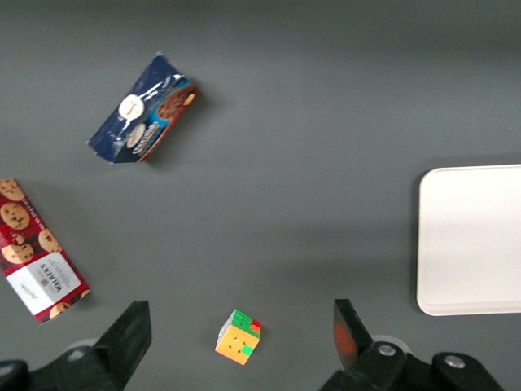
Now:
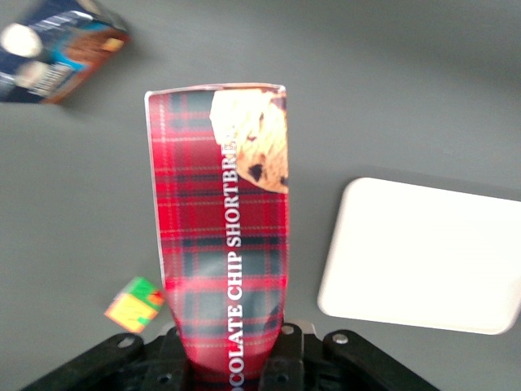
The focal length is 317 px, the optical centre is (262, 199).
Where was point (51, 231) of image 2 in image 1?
[150, 278]
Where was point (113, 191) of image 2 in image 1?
[201, 230]
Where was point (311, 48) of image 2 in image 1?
[358, 63]
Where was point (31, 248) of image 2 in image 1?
[134, 298]
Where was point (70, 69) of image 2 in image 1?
[159, 127]
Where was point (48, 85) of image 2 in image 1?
[143, 143]
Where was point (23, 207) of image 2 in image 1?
[124, 259]
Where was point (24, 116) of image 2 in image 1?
[120, 177]
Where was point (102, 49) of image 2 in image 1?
[182, 104]
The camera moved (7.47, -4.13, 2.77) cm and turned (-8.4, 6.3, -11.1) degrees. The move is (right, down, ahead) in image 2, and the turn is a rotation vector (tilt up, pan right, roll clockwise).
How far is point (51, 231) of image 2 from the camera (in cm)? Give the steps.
In image 1: (150, 278)
Lens distortion: small
Corrected for the turn = (150, 278) rotated by (8.4, -6.3, 11.1) degrees = (103, 206)
Shift in x = 103 − 51 = 52 px
Pixels from centre = 103 − 262 = -159 px
Depth = (focal length × move right − pixels from centre × move ahead) / shift = (317 × 7.47 − (-159) × 2.77) / 52 = (2367.99 − (-440.43)) / 52 = 2808.42 / 52 = 54.0 cm
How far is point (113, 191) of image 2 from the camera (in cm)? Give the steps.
In image 1: (201, 230)
Lens distortion: small
Corrected for the turn = (201, 230) rotated by (8.4, -6.3, 11.1) degrees = (164, 168)
Shift in x = 164 − 113 = 51 px
Pixels from centre = 164 − 262 = -98 px
Depth = (focal length × move right − pixels from centre × move ahead) / shift = (317 × 7.47 − (-98) × 2.77) / 51 = (2367.99 − (-271.46)) / 51 = 2639.45 / 51 = 51.8 cm
